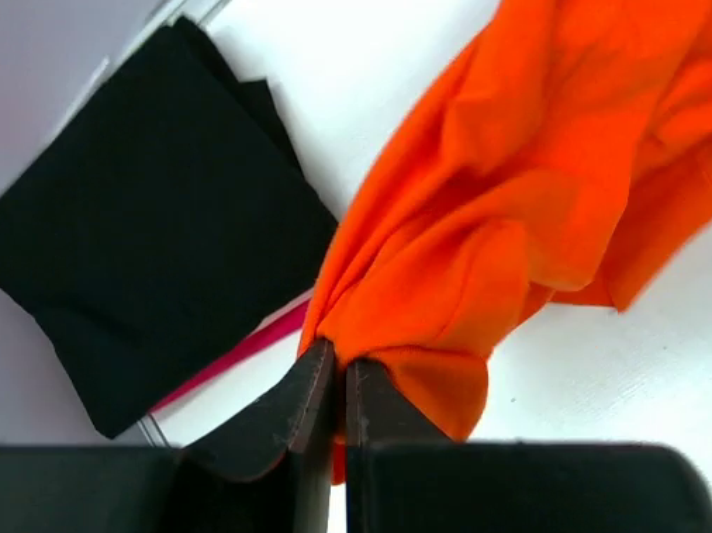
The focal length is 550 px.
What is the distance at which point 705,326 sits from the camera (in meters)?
0.375

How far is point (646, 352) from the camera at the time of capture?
1.269 feet

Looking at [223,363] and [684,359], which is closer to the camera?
[684,359]

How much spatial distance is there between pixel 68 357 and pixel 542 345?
1.262 feet

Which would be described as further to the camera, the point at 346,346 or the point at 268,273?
the point at 268,273

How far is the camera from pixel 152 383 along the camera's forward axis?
440 mm

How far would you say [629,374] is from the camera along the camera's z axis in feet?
1.280

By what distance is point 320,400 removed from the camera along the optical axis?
0.099 meters

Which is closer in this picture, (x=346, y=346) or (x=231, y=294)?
(x=346, y=346)

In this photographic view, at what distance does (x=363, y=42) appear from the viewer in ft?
1.517

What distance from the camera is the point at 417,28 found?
1.469ft

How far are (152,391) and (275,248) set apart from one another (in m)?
0.155

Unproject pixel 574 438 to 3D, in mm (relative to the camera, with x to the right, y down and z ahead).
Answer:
(163, 128, 400)

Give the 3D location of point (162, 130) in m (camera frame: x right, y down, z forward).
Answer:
(-0.149, -0.105, 0.427)

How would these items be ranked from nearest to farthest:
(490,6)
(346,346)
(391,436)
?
(391,436), (346,346), (490,6)

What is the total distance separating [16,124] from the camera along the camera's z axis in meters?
0.543

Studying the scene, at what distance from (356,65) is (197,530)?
1.540 ft

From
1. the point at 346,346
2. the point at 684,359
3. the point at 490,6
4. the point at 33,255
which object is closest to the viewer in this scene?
the point at 346,346

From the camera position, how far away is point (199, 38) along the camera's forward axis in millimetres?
436

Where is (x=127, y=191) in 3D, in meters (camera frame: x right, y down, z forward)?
(-0.181, -0.059, 0.439)

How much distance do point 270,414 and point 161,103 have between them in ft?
1.275

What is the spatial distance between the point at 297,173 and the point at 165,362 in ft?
0.599

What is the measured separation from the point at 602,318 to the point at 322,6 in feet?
1.122
